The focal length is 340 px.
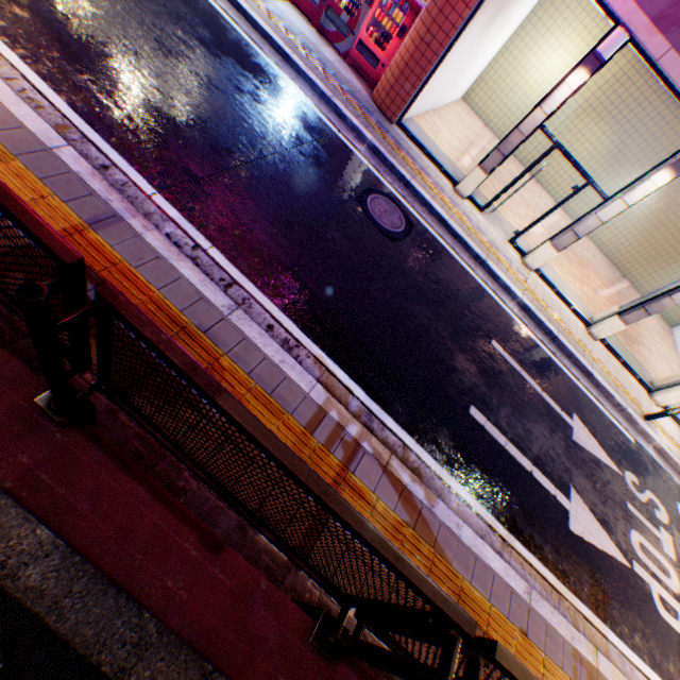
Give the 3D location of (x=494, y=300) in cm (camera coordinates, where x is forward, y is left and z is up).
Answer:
(845, -384, 99)

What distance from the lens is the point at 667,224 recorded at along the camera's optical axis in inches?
531

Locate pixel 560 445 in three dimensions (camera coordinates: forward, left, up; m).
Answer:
(7.07, -4.58, -2.20)

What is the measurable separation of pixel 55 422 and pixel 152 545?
954mm

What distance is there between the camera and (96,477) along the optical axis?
206cm

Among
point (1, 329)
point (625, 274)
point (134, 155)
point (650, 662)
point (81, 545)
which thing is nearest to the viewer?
point (81, 545)

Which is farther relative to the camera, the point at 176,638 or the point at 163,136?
the point at 163,136

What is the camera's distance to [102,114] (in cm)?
480

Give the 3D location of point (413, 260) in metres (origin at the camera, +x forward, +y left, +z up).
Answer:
(7.32, -1.59, 1.70)

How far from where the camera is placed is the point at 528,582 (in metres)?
4.99

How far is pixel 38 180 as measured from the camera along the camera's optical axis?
3707mm

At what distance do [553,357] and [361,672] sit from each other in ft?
27.8

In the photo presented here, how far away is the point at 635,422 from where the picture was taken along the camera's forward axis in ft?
30.1

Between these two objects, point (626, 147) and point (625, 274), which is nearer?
point (626, 147)

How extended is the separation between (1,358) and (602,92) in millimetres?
17910

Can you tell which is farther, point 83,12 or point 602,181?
point 602,181

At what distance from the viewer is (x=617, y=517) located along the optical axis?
698 cm

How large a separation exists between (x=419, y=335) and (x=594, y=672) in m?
5.30

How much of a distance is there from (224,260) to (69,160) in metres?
2.01

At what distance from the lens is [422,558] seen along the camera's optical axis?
13.3 ft

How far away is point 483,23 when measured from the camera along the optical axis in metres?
8.95

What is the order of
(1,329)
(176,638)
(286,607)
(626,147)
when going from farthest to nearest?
1. (626,147)
2. (1,329)
3. (176,638)
4. (286,607)

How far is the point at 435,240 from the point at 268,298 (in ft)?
16.6
